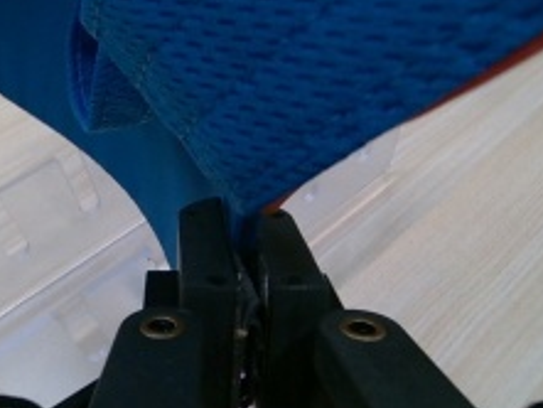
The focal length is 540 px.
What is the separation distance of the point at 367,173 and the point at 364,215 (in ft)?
0.073

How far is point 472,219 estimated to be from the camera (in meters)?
0.287

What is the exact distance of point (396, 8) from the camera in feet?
0.257

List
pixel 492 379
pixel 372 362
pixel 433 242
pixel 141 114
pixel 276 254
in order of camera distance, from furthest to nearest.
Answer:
pixel 433 242 → pixel 492 379 → pixel 141 114 → pixel 276 254 → pixel 372 362

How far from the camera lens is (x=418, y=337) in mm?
239

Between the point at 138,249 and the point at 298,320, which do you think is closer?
the point at 298,320

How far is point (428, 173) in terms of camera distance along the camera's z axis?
309mm

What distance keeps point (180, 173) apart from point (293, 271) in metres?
0.065

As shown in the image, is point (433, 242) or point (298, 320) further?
point (433, 242)

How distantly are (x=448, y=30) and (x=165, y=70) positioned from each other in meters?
0.041

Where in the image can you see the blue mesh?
[355,35]

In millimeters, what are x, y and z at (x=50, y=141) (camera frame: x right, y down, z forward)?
(-139, -40, 319)

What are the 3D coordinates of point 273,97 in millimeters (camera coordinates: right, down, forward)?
(0, -15, 74)

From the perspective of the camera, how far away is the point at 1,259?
8.45 inches

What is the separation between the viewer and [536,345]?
240 mm

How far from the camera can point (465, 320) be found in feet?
0.808

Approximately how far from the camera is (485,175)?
30.9cm

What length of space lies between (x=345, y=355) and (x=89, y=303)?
0.419 feet
